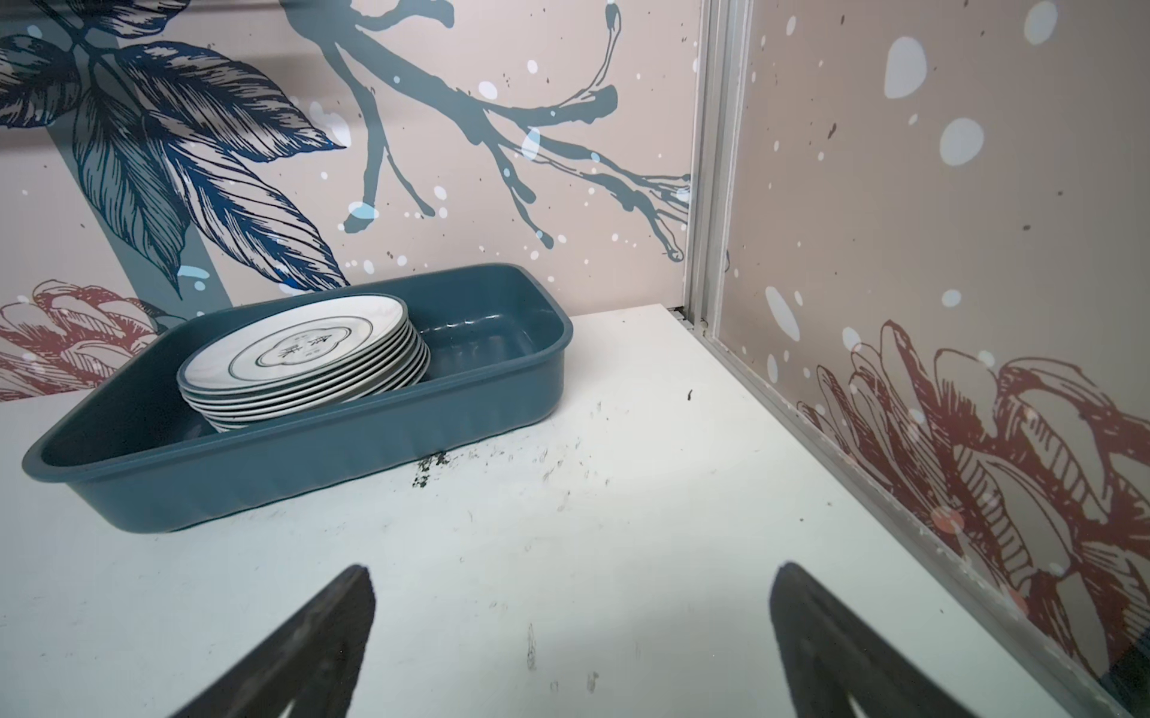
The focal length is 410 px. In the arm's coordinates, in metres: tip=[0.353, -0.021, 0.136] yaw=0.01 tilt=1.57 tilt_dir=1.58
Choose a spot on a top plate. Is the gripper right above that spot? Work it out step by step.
Top plate: pixel (297, 342)
Where the gripper would land: below the picture
Offset right in the picture: about -0.260 m
Offset up in the picture: about 0.287 m
Picture right, in the arm's axes = (cos(yaw), sin(yaw)) = (cos(0.01), sin(0.01)) = (1.000, 0.010)
Picture up, in the arm's axes = (-sin(yaw), cos(yaw)) = (-0.010, 1.000)
Move = offset right * picture right + offset up * picture up = -0.260 * (1.000, 0.010) + 0.287 * (-0.010, 1.000) = (-0.263, 0.284) m
New position = tip + move = (0.353, -0.021) + (-0.263, 0.284) = (0.090, 0.263) m
Length of the move = sqrt((-0.263)^2 + 0.284^2) = 0.387 m
Lined up (within 0.02 m)? 0.387 >= 0.02, so no
